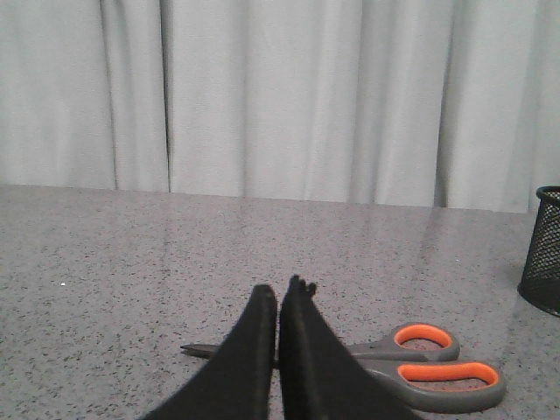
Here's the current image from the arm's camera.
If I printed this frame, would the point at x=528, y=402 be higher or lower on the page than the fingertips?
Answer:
Lower
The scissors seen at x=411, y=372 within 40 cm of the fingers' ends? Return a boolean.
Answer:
True
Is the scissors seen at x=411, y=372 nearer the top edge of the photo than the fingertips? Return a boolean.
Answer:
False
